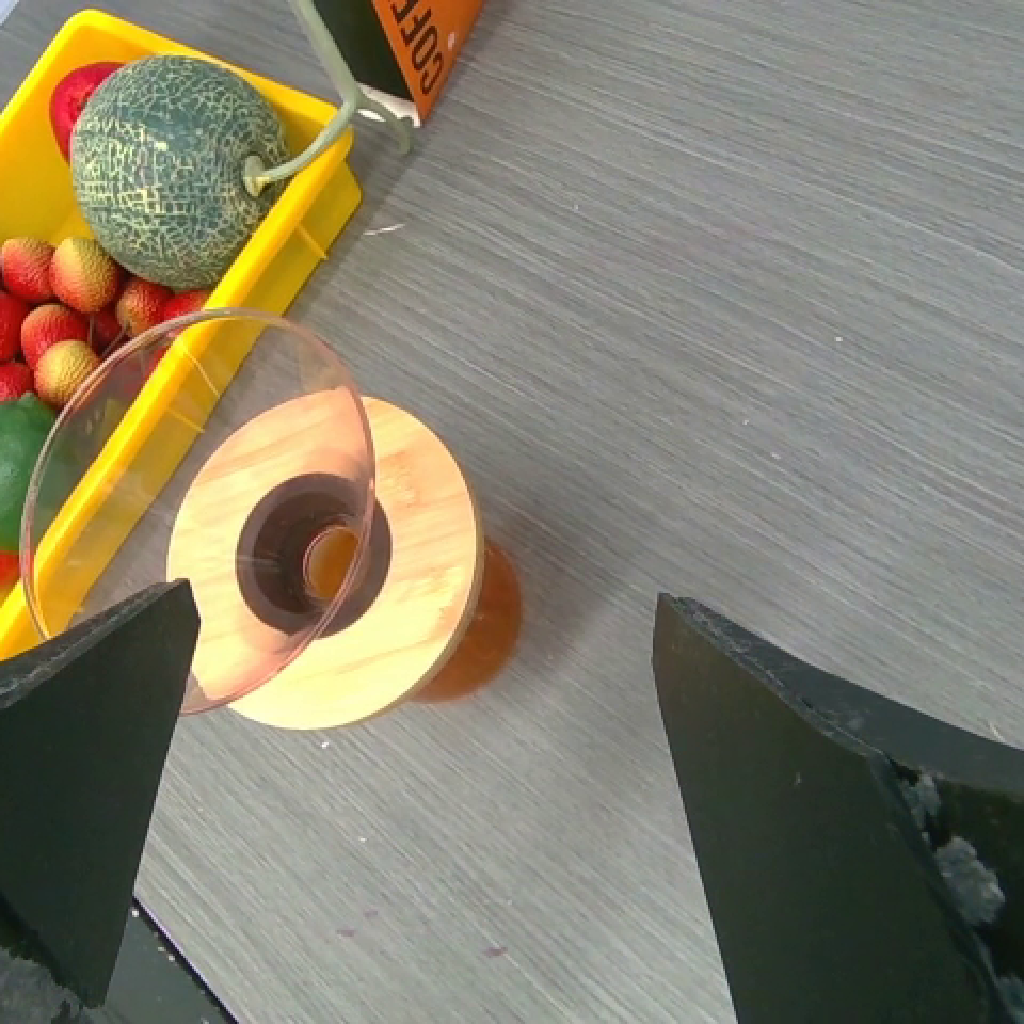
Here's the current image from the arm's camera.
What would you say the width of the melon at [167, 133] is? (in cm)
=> It's about 10cm across.
